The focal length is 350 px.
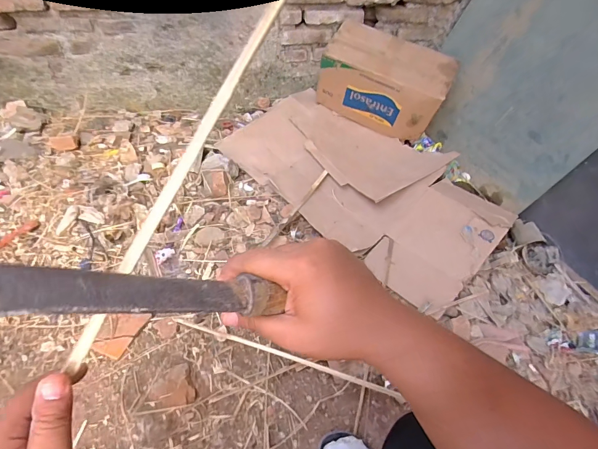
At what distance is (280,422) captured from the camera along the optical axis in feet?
2.391

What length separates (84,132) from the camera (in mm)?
1243

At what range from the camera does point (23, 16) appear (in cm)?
114.5

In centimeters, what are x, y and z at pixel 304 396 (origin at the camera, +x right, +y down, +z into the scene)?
(1.1, 37.5, 77.3)

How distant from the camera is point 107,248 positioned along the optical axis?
0.909m

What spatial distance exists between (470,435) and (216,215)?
2.968 ft

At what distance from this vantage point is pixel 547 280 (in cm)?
95.9

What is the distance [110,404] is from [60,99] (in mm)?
1147

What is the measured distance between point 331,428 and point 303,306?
0.600 meters

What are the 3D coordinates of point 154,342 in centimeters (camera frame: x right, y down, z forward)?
(-33.1, 27.0, 80.9)

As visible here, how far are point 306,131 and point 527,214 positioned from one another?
749mm

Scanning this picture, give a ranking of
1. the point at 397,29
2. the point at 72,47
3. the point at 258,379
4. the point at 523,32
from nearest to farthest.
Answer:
1. the point at 258,379
2. the point at 523,32
3. the point at 72,47
4. the point at 397,29

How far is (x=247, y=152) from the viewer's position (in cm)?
123.2

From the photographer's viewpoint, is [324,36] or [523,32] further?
[324,36]

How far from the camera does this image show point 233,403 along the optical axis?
2.429 feet

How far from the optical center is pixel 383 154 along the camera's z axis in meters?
1.193

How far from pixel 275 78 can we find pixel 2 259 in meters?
1.064

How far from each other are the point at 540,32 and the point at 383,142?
533mm

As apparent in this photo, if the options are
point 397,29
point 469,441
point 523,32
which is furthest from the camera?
point 397,29

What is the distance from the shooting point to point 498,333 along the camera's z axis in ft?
2.805

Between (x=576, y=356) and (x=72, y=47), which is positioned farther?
(x=72, y=47)

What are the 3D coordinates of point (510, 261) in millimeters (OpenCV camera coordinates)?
(603, 104, 1007)

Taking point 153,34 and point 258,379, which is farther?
point 153,34
